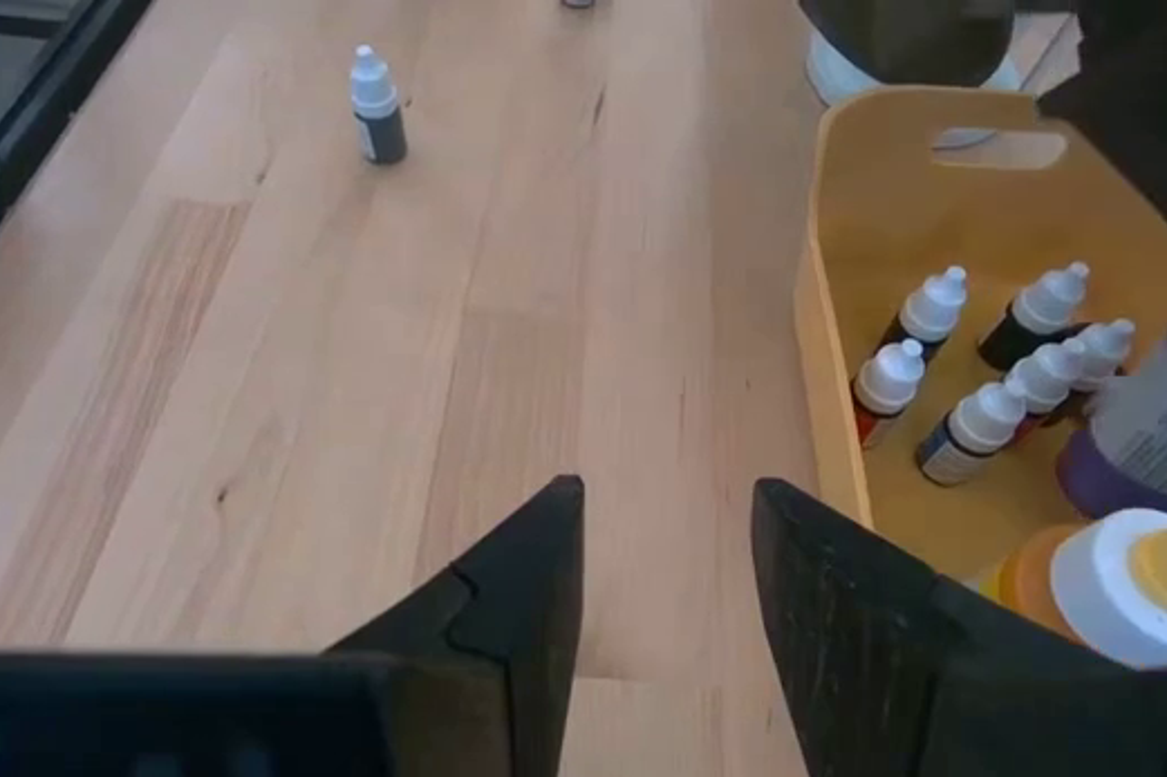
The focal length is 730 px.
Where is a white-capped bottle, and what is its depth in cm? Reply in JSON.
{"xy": [883, 388], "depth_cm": 21.8}
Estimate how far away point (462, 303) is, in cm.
27.2
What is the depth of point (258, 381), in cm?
24.8
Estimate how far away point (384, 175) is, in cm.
30.6
